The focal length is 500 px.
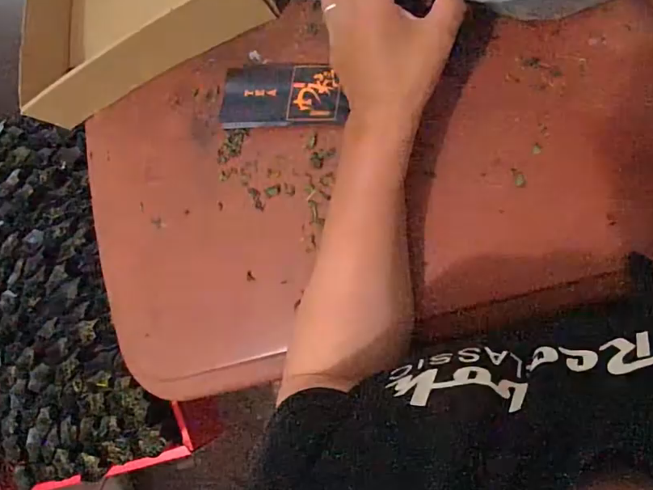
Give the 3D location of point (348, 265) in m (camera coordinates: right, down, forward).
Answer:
(0.015, 0.014, 0.343)

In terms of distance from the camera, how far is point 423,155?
15.68 inches

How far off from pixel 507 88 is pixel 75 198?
1.695 ft

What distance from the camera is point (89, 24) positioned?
0.515 metres

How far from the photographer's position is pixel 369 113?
32.7cm

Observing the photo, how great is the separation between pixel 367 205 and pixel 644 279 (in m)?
0.230

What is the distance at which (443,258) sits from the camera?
385mm

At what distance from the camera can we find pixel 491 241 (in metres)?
0.376

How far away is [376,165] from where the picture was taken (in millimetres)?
329

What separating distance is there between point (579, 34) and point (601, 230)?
0.584 feet

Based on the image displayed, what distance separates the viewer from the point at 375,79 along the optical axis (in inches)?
12.50

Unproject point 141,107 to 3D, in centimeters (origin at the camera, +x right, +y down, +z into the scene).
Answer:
(-20.0, -14.7, 48.8)

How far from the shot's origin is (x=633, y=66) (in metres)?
0.351

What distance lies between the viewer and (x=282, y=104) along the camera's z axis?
0.418 m

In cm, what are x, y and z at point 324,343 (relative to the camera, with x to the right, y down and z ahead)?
(-0.2, 6.9, 34.8)
